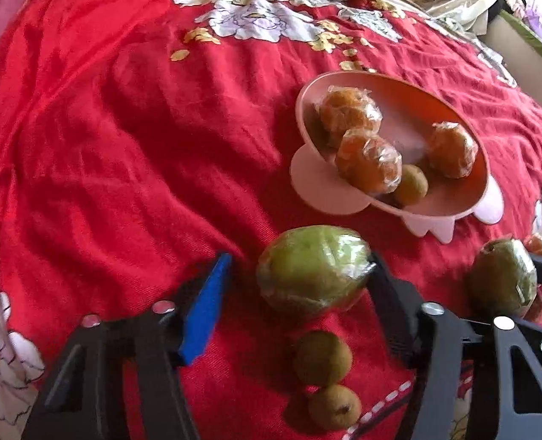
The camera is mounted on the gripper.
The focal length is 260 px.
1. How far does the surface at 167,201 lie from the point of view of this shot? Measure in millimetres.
127 millimetres
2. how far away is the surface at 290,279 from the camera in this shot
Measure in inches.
3.7 inches
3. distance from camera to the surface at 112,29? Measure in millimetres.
186 millimetres
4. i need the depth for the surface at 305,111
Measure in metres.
0.155 metres
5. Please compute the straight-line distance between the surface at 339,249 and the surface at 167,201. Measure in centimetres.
8.7 centimetres
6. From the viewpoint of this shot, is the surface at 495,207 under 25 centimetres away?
Yes
